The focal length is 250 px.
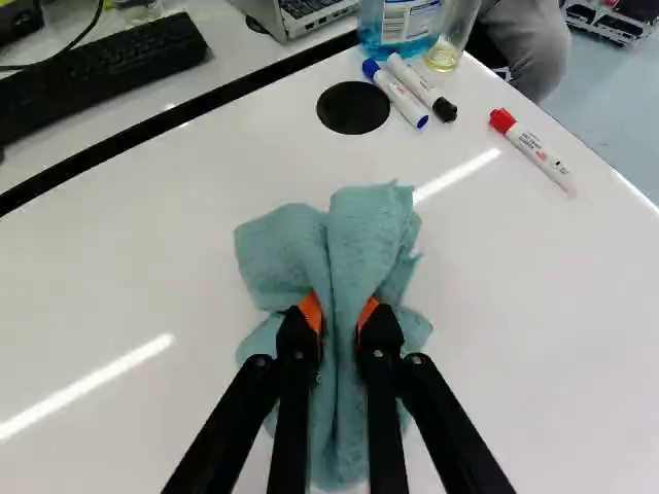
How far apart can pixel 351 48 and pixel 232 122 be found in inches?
7.92

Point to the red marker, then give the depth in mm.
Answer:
(534, 153), 261 mm

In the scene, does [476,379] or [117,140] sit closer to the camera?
[476,379]

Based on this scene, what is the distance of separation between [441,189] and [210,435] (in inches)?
10.54

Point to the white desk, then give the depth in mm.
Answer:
(515,391), 193 mm

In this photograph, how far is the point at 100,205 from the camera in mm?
261

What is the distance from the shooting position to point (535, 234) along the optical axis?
239mm

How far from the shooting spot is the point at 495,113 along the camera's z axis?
0.28 m

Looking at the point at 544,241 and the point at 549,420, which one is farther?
the point at 544,241

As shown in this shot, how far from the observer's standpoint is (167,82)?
32.0cm

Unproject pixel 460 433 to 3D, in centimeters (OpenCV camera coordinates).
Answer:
(4.5, 6.6, 9.0)

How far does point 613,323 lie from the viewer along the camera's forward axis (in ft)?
0.68

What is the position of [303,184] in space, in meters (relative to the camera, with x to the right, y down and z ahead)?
(-0.039, -0.077, 0.265)

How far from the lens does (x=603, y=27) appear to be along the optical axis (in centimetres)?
145.5

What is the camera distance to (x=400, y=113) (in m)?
0.30

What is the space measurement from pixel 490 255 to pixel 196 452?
0.25m

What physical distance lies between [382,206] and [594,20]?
2.57 meters

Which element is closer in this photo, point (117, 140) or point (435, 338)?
point (435, 338)

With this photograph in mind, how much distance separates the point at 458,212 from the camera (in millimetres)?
249
